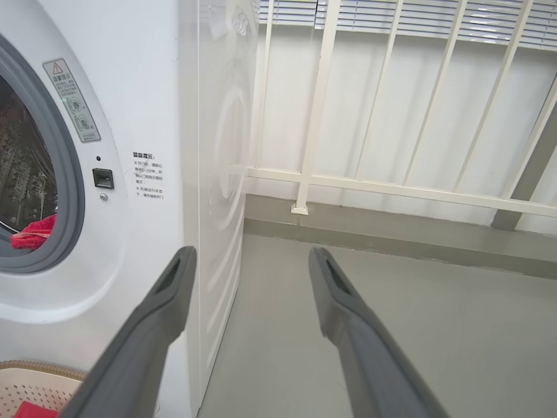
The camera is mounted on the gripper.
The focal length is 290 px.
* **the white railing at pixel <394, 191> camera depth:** 1.141 m.
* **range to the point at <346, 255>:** 1.091 m.
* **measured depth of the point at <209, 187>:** 0.364 m.
